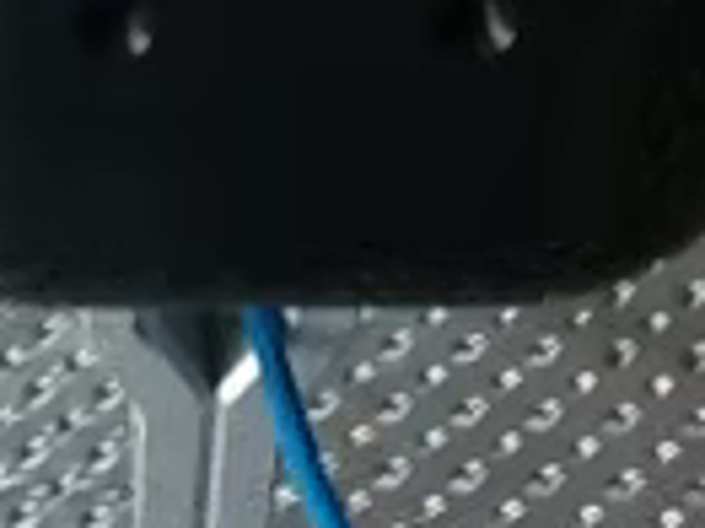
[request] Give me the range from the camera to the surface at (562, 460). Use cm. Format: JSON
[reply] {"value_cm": 45.4}
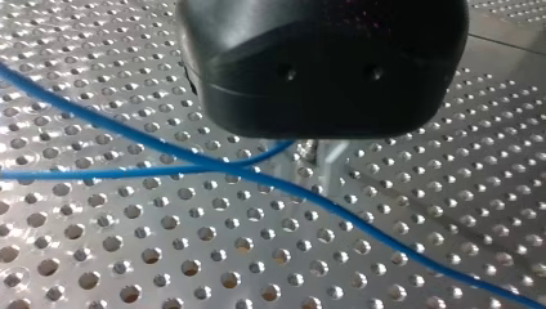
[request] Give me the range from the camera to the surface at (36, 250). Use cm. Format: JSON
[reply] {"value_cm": 18.4}
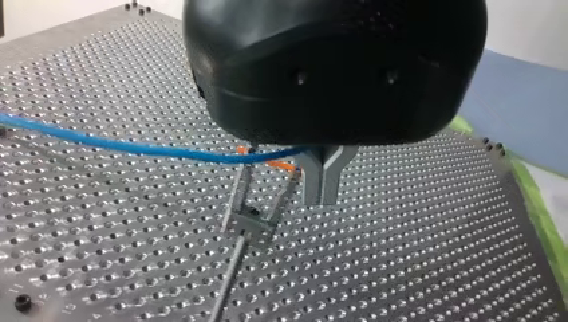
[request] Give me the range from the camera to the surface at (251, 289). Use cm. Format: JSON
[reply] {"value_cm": 35.5}
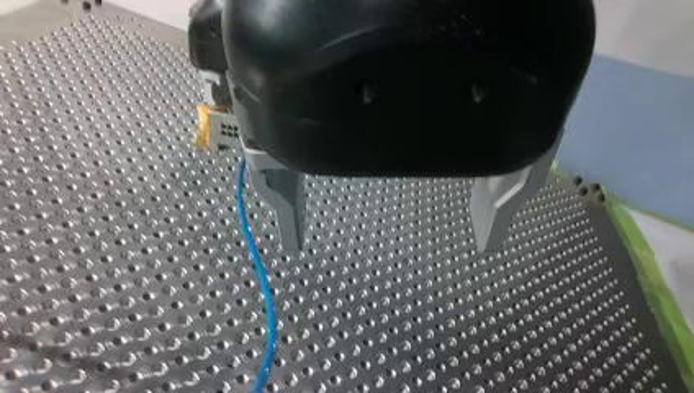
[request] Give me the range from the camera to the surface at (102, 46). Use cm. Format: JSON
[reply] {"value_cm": 60.3}
